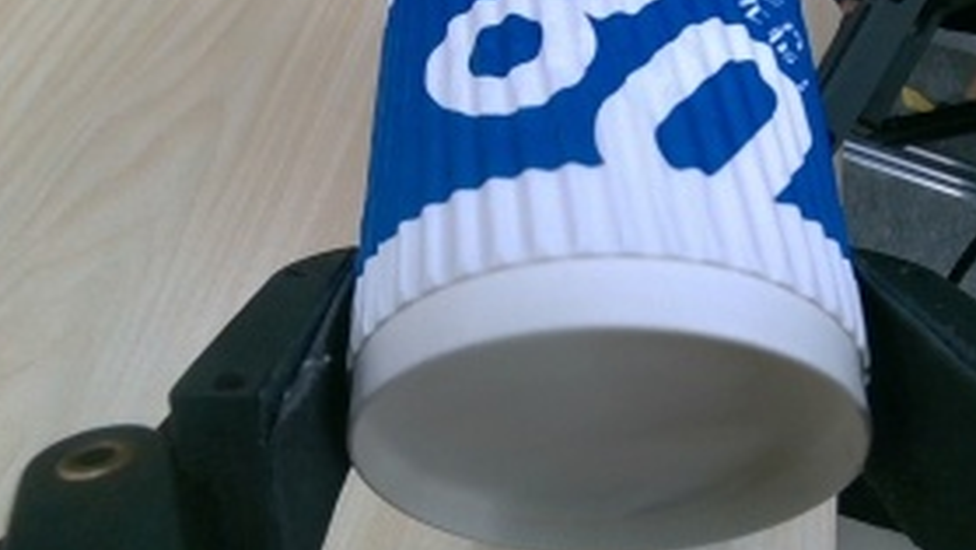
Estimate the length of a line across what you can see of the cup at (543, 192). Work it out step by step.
Actual size ~ 5.1 cm
Edge pixels: (369, 192), (837, 192)
Size in pixels = 837 - 369 = 468 px
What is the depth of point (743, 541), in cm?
22.7
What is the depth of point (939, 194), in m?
1.275
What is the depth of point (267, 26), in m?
0.295
